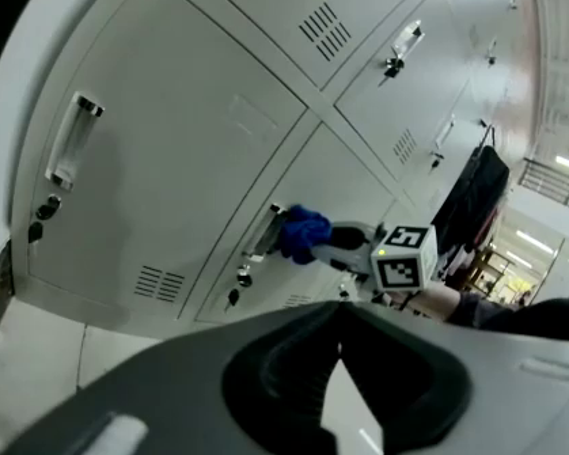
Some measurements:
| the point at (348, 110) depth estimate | 286 millimetres |
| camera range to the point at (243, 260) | 355 millimetres |
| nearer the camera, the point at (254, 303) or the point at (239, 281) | the point at (239, 281) |
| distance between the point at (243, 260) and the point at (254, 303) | 119 millimetres |
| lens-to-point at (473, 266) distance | 1742 millimetres |
